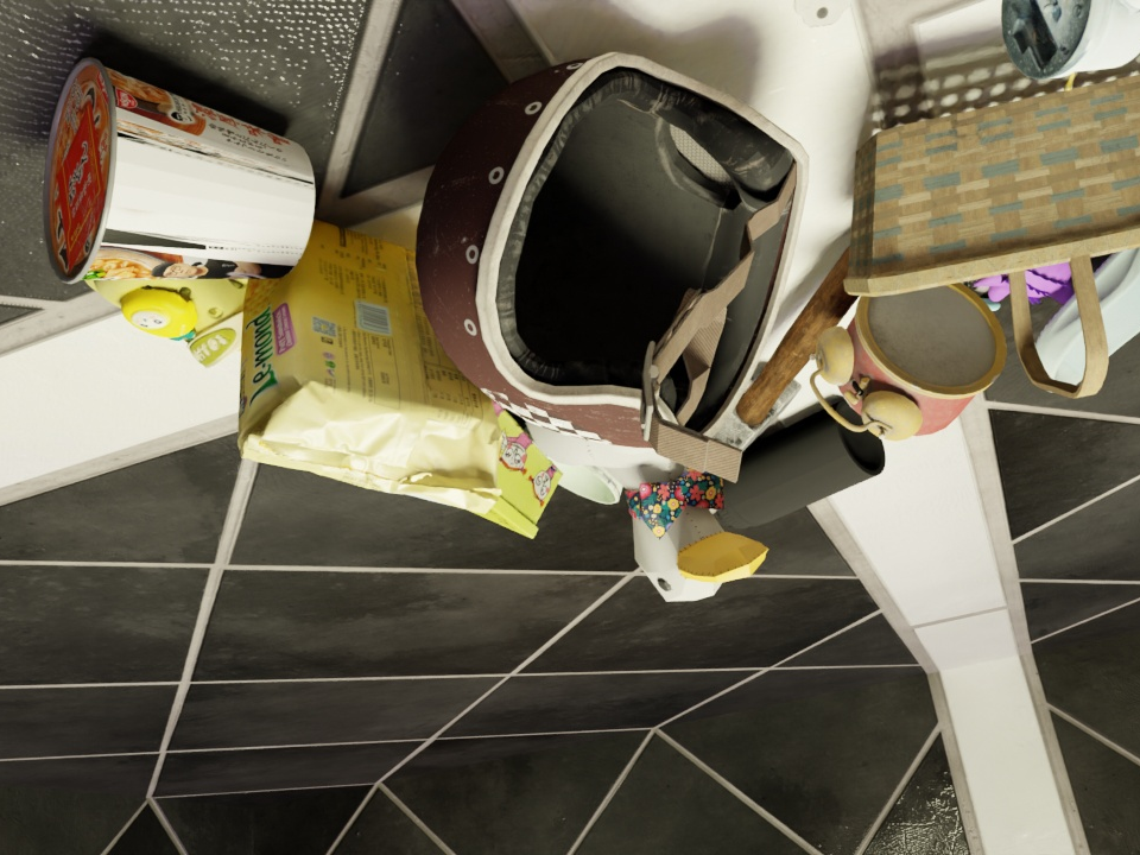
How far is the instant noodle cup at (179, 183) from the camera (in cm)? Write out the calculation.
Opposite edges: (45, 173), (314, 174)
Real size across the view ≈ 15.8 cm
Size in pixels = √((314 − 45)² + (174 − 173)²) = 269 px
Focal length ≈ 1090 px
Depth = focal length × real size / size in pixels = 1090 × 15.8 / 269 = 64.0 cm
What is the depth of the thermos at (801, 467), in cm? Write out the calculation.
Opposite edges: (717, 515), (882, 441)
Real size across the view ≈ 19.5 cm
Size in pixels = √((882 − 717)² + (515 − 441)²) = 181 px
Depth = focal length × real size / size in pixels = 1090 × 19.5 / 181 = 117.4 cm
